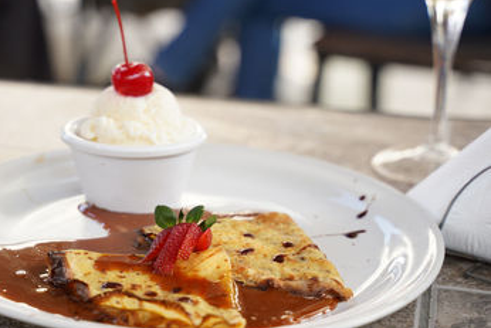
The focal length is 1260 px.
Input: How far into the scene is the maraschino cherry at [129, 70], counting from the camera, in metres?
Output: Maybe 0.677 metres.
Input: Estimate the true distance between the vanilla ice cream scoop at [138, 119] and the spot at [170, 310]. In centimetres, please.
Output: Roughly 17.1 centimetres in a straight line.
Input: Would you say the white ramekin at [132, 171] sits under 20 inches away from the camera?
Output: No
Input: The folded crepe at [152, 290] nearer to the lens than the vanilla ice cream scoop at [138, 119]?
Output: Yes
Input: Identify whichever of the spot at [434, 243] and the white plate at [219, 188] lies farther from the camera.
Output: The white plate at [219, 188] is farther.
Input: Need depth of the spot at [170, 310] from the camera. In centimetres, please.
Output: The depth is 52.4 centimetres.
